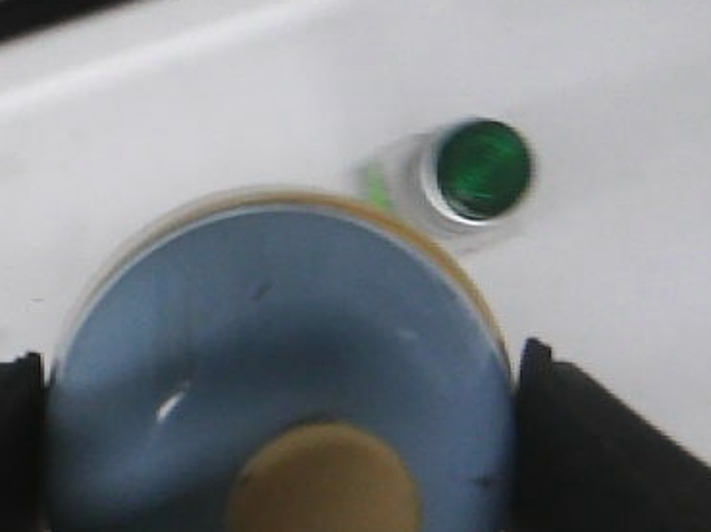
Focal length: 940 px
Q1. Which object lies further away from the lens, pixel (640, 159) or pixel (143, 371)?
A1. pixel (640, 159)

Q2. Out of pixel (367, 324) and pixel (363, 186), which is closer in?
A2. pixel (367, 324)

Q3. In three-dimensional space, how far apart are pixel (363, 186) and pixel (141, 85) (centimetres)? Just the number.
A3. 7.7

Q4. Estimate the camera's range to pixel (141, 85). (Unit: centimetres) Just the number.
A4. 29.1

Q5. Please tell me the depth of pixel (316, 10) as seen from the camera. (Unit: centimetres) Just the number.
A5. 30.2

